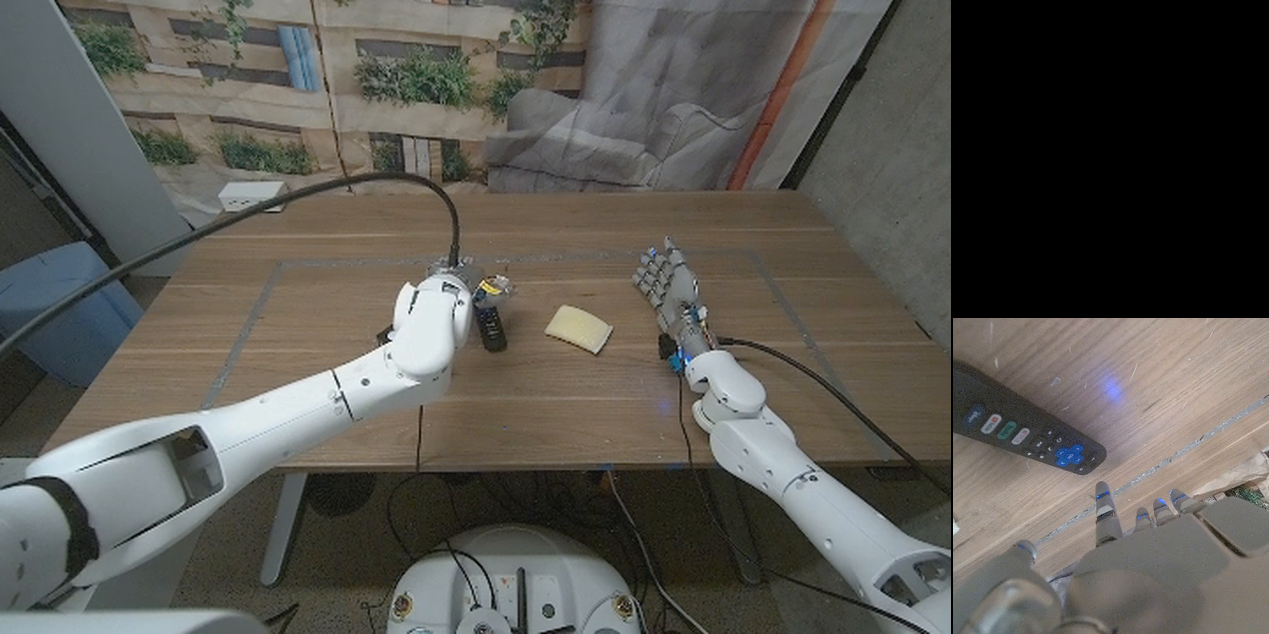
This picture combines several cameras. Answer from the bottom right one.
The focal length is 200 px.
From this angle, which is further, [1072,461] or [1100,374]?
[1072,461]

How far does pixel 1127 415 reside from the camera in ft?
0.66

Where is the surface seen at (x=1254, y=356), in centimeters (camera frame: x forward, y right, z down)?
(20.2, 15.8, -12.0)

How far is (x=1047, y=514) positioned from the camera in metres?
0.30

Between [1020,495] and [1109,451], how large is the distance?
0.11m

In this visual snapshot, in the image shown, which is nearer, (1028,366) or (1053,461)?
(1028,366)

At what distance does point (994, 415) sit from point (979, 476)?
8.1 cm

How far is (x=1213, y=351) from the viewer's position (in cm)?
17.6

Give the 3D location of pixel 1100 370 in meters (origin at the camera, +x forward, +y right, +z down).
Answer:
(0.152, -0.007, -0.074)

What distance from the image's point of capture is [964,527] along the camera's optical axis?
0.817ft

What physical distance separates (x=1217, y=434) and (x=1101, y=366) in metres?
0.25

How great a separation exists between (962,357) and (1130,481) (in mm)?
246

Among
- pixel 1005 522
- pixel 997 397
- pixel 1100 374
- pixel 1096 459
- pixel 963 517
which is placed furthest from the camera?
pixel 1005 522

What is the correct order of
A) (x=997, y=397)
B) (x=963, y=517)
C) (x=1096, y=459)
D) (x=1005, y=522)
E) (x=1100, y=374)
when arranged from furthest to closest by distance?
(x=1005, y=522)
(x=963, y=517)
(x=1096, y=459)
(x=1100, y=374)
(x=997, y=397)

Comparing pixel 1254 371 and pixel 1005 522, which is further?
pixel 1005 522

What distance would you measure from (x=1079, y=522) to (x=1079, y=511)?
0.05m

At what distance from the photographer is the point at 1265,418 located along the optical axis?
337mm

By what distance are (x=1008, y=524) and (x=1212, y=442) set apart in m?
0.34

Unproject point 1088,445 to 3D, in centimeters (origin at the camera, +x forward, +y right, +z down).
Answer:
(18.8, -2.0, -2.6)

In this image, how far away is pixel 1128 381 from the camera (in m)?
0.17

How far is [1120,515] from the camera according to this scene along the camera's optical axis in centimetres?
43.6

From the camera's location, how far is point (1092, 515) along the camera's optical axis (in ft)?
1.22

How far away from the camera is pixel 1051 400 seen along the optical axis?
0.521 ft
